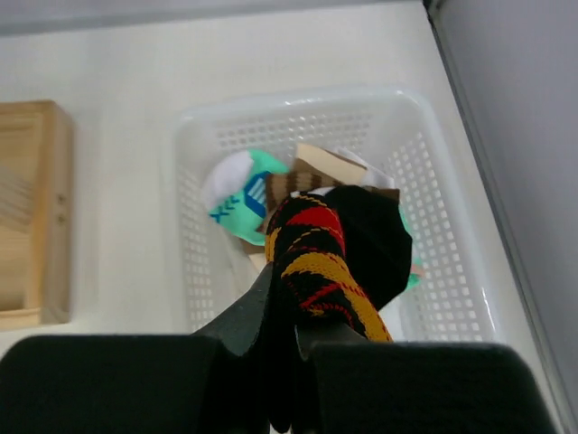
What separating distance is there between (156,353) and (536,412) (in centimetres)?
3.5

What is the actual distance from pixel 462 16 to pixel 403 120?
0.270 m

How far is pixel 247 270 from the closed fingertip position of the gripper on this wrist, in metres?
0.233

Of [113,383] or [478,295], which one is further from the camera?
[478,295]

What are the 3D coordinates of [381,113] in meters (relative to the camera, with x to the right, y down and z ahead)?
(0.096, -0.111, 0.367)

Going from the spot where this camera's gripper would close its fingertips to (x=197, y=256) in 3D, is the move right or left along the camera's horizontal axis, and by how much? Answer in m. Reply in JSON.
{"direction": "left", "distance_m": 0.081}

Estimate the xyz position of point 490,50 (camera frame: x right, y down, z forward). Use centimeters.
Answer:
(26.7, -22.4, 46.2)

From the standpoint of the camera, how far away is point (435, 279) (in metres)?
0.352

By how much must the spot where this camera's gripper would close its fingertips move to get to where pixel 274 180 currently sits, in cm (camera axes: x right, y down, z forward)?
(-1.2, -6.1, 21.7)

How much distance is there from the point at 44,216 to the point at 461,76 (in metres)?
0.563

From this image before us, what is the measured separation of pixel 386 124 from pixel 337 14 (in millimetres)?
230

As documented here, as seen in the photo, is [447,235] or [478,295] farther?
[447,235]

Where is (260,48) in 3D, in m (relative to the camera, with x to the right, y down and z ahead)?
(-0.038, -0.233, 0.477)

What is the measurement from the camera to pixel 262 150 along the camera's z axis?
38.2 centimetres

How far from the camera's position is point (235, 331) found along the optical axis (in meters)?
0.079

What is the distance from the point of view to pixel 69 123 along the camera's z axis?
0.412 metres

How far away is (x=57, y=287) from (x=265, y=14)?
1.418ft

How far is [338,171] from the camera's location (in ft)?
1.268

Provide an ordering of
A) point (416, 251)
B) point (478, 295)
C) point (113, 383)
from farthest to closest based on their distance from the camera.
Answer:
point (416, 251) > point (478, 295) > point (113, 383)

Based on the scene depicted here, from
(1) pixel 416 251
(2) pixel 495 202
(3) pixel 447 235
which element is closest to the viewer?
(3) pixel 447 235

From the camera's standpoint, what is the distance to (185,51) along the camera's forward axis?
46.8 cm

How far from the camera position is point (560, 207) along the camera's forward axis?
394 mm

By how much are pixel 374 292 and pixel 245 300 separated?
0.818 feet

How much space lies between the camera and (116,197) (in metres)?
0.409

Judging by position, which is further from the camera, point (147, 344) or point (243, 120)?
point (243, 120)

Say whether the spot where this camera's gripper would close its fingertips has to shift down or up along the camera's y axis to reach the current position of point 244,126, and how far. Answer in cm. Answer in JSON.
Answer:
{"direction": "up", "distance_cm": 11.3}

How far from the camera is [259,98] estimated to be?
33.6 cm
